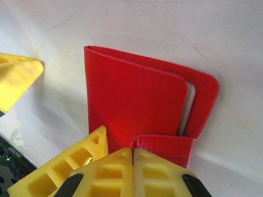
Which gripper-frame move puts the fingers right at the pale strip at pixel 188,106, in mm?
=> Right: 29 millimeters, up: 30 millimeters and forward: 5 millimeters.
